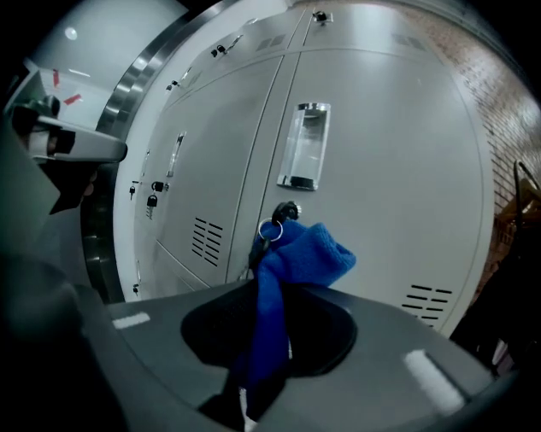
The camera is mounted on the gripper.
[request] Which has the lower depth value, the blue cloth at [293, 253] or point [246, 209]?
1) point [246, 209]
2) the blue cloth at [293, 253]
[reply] 2)
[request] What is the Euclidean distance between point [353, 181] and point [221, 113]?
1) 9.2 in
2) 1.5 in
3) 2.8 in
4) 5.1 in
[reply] 1)
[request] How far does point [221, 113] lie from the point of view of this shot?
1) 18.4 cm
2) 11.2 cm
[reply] 1)
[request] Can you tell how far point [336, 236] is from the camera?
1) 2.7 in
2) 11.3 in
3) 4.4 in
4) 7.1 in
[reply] 3)
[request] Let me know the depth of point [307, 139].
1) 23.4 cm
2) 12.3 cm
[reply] 2)
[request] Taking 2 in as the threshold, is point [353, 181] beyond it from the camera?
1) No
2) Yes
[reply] 2)
